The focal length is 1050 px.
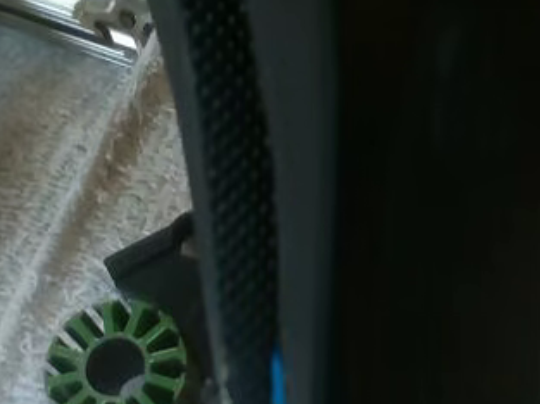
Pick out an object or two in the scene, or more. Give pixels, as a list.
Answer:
- green slotted ring (121, 378)

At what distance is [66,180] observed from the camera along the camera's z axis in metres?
0.36

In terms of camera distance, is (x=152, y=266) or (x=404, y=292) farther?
(x=152, y=266)

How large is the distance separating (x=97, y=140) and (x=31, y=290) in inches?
2.25

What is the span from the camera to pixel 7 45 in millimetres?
386

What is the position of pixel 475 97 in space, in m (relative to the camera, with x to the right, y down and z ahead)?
(0.012, -0.006, 0.060)

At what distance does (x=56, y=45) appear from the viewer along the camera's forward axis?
38.4cm

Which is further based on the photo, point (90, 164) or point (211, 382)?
point (90, 164)

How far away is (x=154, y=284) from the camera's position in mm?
330

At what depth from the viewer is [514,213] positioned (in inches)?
2.53

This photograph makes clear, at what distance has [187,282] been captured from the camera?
32.9 centimetres

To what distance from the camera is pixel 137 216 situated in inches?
13.96

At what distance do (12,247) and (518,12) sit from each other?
313 mm

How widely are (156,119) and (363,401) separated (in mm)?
305

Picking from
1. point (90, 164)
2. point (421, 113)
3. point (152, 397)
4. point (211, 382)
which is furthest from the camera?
point (90, 164)

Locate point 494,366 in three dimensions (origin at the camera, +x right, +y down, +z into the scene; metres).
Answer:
(0.015, 0.011, 0.069)

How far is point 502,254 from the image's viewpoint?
2.58 inches
